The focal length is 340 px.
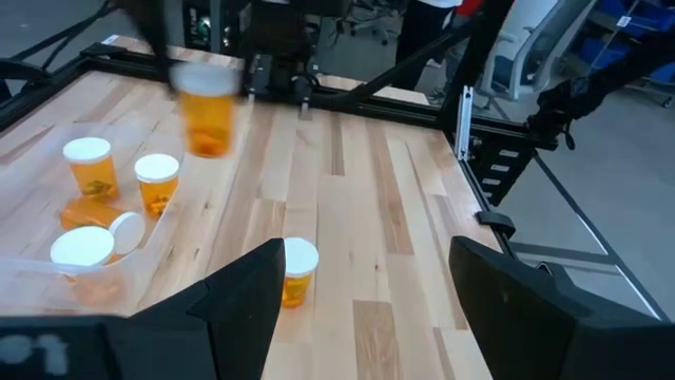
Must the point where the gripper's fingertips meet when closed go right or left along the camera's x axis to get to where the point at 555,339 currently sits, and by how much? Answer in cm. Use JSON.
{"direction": "right", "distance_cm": 3.0}

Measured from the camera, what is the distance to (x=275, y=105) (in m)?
0.693

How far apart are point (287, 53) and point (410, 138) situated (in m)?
0.294

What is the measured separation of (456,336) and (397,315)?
0.069 meters

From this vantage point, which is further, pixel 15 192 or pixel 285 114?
pixel 285 114

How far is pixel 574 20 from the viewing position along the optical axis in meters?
2.142

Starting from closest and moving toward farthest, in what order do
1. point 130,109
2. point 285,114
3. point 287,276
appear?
point 287,276 < point 130,109 < point 285,114

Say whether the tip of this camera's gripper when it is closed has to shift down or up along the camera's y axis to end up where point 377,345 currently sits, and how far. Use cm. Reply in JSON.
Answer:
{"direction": "down", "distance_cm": 13.8}

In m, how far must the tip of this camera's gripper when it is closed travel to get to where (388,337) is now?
0.287

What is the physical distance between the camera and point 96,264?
279 millimetres

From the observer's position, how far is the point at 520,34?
226.8 cm

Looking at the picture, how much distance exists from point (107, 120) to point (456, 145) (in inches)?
24.55

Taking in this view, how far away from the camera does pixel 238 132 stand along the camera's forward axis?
1.943ft

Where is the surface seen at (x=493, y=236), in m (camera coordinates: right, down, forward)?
(0.235, 0.067, 0.523)

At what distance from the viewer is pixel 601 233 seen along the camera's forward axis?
2.047m

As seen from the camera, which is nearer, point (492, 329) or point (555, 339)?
point (555, 339)

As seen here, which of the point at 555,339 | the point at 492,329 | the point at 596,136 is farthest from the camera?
the point at 596,136

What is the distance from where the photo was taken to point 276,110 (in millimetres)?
678

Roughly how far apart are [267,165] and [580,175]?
2.819 m

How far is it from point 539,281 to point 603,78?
779mm

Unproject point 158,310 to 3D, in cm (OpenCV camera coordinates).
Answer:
(-3.4, 2.2, 6.4)

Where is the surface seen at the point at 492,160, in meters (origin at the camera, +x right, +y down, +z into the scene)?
(0.358, -0.076, 0.802)

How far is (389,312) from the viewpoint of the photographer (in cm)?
38.4

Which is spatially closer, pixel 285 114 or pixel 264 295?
pixel 264 295

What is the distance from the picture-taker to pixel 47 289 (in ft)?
1.059

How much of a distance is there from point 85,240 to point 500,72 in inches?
95.73

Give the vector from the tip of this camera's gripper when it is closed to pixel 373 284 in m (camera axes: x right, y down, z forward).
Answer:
(0.030, 0.090, 0.299)
